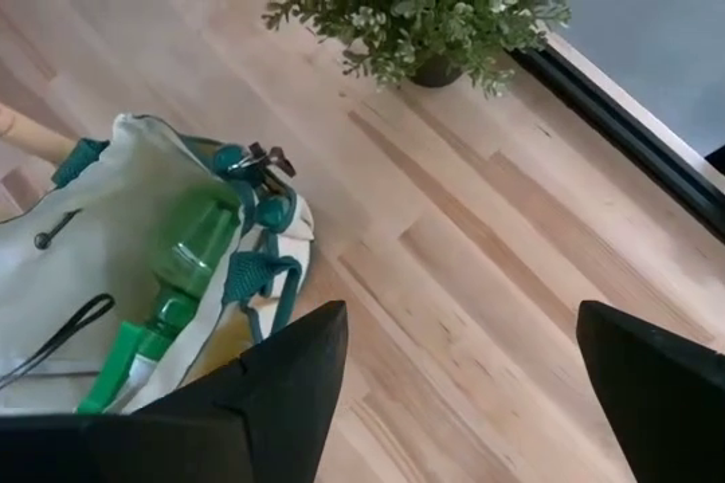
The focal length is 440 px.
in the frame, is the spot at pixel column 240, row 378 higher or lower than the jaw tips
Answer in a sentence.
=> In the frame, the spot at pixel column 240, row 378 appears lower than the jaw tips.
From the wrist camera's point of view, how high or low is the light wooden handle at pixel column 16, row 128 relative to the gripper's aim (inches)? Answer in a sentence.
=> In the gripper frame, the vertical correction needed to align with the light wooden handle at pixel column 16, row 128 is 1.2 in up.
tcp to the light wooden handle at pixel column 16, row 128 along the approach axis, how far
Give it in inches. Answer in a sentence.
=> The remaining forward travel before the fingers are even with the light wooden handle at pixel column 16, row 128 is 5.7 in.
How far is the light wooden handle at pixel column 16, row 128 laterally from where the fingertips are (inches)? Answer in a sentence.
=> Measured left/right from the fingertips, the light wooden handle at pixel column 16, row 128 sits 9.2 in left.
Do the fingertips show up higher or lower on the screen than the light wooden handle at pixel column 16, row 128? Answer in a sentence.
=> The fingertips are lower in the picture.
